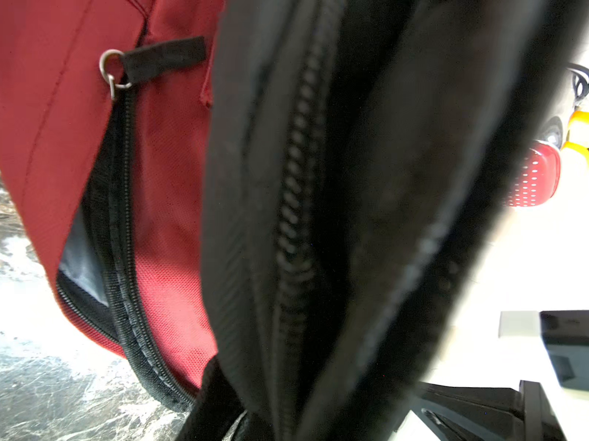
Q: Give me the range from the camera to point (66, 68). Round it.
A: Approximately 0.09 m.
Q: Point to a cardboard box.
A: I don't see any cardboard box in this image.
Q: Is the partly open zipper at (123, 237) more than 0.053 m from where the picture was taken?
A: Yes.
